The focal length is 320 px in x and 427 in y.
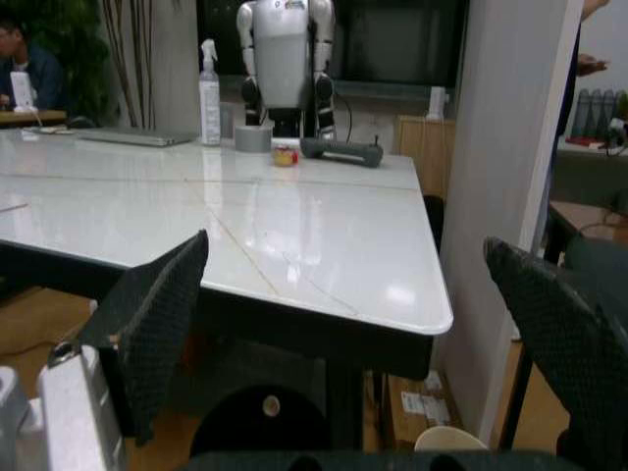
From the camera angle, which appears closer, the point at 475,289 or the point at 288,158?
the point at 288,158

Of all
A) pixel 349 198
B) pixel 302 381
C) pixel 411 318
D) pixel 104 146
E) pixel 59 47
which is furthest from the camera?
pixel 59 47

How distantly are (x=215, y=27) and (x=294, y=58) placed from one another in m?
1.719

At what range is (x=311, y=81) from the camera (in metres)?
1.090

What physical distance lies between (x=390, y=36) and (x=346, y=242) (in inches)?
82.70

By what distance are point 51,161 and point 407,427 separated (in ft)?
3.292

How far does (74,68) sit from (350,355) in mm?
3210

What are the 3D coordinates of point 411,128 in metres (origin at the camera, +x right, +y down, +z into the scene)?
(0.664, -0.533, 2.080)

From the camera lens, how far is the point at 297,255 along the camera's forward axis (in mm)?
325

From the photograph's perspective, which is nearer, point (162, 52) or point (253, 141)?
point (253, 141)

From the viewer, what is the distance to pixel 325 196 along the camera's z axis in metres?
0.515

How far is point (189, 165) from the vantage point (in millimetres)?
658

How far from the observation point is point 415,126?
2.074 m

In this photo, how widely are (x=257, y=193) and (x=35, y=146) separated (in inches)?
25.52

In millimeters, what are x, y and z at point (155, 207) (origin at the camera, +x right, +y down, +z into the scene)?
(-211, -29, 429)

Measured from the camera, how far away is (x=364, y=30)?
216.3 centimetres

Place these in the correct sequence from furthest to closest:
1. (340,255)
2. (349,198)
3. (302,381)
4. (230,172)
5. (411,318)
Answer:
(302,381)
(230,172)
(349,198)
(340,255)
(411,318)

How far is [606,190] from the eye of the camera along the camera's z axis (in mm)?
2080

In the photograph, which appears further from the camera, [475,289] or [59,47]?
[59,47]

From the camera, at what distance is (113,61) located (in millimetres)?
2800

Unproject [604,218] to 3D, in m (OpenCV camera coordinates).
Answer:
(0.726, -0.033, 0.773)

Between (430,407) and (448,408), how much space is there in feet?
0.188

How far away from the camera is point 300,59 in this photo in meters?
1.046
